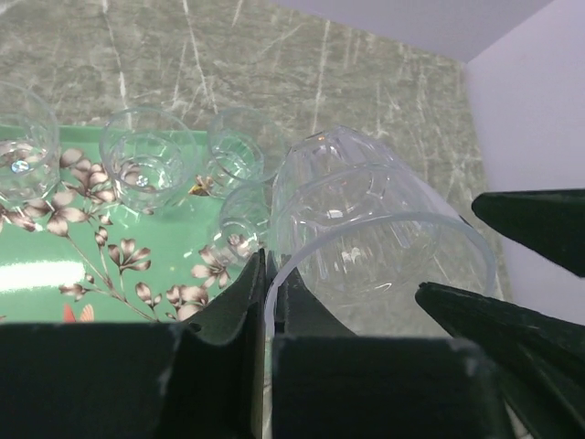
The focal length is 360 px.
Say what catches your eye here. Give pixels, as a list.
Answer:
- clear ribbed glass (366,229)

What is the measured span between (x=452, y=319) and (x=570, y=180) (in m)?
0.621

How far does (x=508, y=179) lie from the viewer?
2.231 feet

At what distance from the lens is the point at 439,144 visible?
0.649m

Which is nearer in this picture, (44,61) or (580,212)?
(580,212)

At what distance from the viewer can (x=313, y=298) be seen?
0.318 ft

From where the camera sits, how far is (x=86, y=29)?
412 millimetres

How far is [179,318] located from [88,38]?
0.338m

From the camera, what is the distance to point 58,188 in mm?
358

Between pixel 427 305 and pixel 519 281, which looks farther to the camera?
pixel 519 281

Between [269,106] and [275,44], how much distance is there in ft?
0.357

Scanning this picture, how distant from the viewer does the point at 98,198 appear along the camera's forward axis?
37.2 centimetres

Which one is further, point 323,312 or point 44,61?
point 44,61

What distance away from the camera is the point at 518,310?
0.113 meters

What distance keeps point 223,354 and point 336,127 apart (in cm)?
53.5

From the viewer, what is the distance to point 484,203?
0.158 metres

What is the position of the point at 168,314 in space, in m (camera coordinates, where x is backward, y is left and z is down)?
(-0.377, 0.129, 0.097)

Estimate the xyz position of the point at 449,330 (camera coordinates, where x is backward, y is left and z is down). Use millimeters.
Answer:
(-133, -59, 41)
